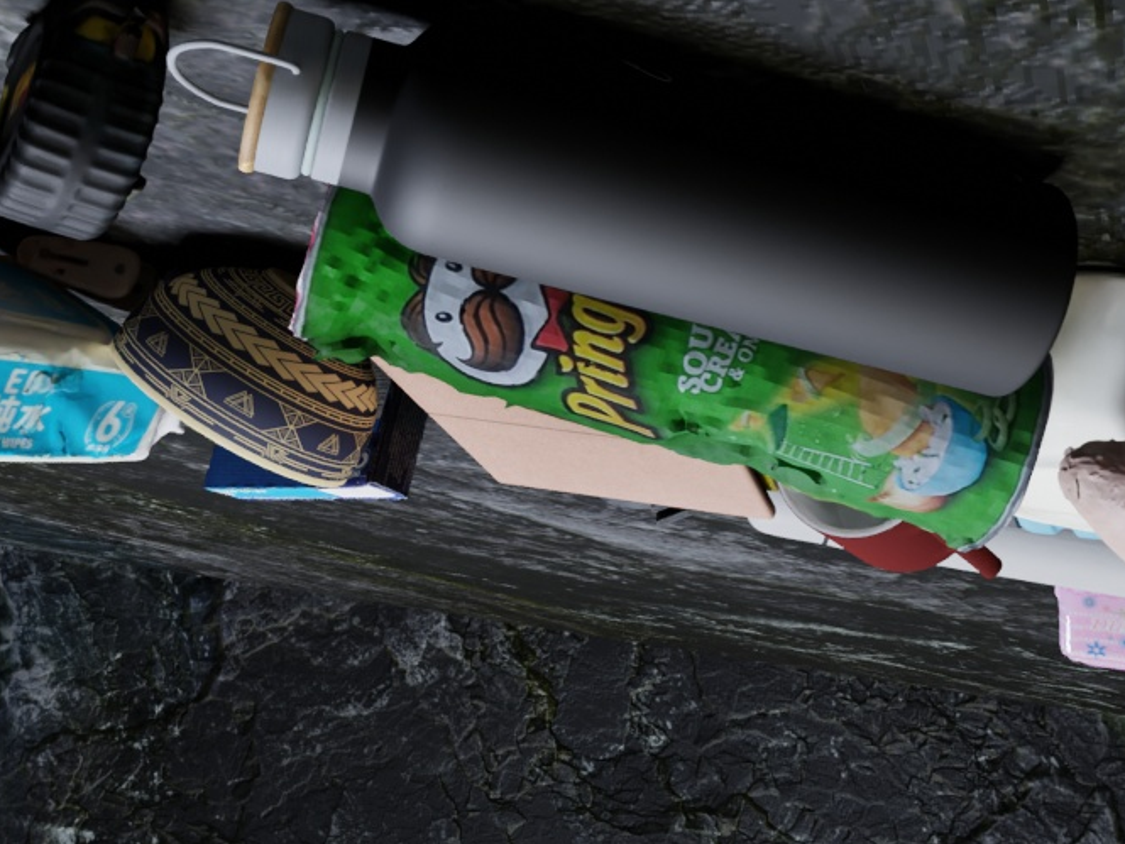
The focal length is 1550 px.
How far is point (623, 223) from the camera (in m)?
0.372
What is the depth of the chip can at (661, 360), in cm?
47.3
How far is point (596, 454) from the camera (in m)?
0.661
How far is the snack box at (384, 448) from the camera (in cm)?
76.2
